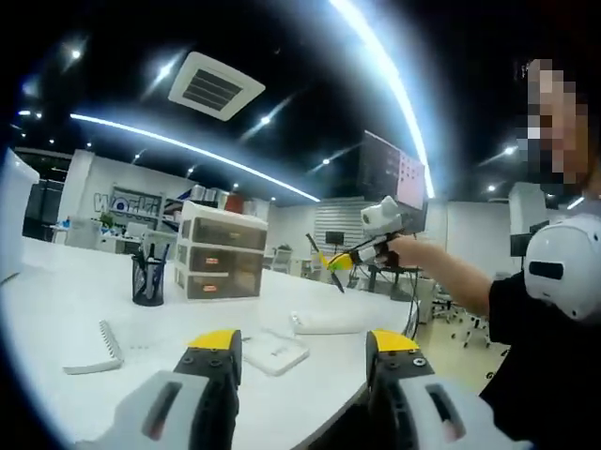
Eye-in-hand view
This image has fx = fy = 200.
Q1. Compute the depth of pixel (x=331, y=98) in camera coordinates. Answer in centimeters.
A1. 207.4 centimeters.

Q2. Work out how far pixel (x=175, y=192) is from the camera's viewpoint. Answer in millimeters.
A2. 4453 millimeters.

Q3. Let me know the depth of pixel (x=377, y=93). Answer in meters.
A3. 1.820 meters.

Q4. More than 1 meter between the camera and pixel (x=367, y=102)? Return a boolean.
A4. True

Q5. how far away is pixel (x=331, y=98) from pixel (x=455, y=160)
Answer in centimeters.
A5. 247.6 centimeters.

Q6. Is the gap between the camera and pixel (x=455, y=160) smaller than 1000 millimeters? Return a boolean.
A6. False

